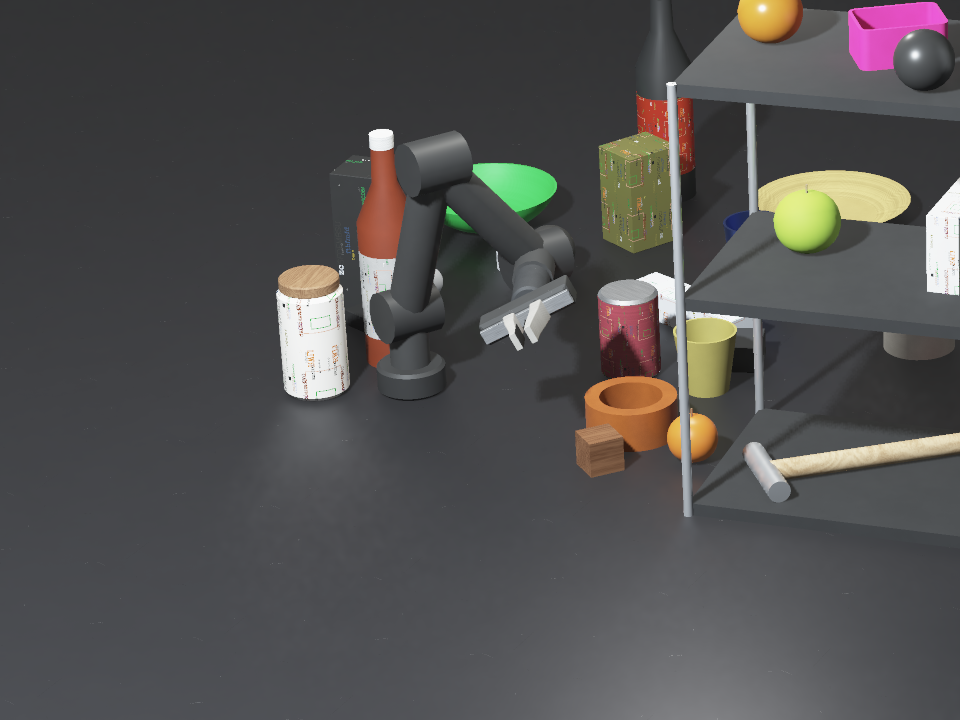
I need to know if the hammer at column 840, row 460 is closer than 6 m to the camera.
yes
Let me know the depth of the spot at column 399, row 401. (Unit: meters) Number only.
5.00
Determine whether the spot at column 93, row 131 is located at a distance greater than 9 m from the camera.
no
Under 8.8 m from the camera, the cup at column 709, row 355?
yes
Tell me how far into the scene the block at column 599, row 450 sits, measured from the camera. (Unit: meters) Number only.
4.76
